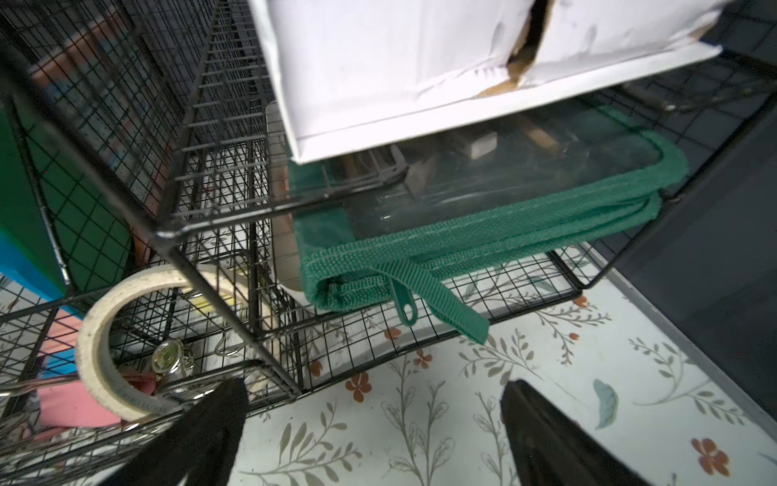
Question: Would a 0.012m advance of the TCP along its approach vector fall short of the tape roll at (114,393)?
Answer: yes

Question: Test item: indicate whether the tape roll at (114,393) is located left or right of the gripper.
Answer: left

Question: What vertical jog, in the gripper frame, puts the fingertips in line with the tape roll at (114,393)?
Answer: 0.040m down

